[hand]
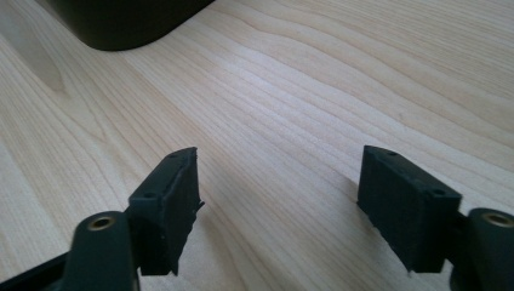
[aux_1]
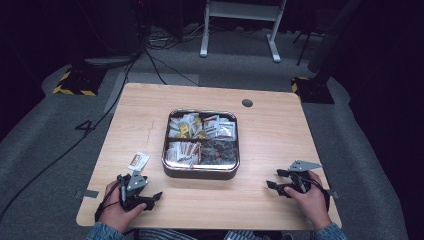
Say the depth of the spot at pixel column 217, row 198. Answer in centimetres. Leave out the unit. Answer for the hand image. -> 11.2
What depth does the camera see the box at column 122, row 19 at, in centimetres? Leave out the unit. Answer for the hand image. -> 14.8
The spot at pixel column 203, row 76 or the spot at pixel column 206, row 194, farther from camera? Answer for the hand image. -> spot at pixel column 203, row 76
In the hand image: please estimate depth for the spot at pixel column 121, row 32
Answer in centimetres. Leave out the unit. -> 15.3
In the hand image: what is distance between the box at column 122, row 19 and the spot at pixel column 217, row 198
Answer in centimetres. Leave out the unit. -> 11.6
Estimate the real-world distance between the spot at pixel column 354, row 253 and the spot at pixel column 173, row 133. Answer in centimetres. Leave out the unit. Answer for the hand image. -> 9.6
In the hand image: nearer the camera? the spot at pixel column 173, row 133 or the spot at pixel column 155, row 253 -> spot at pixel column 155, row 253
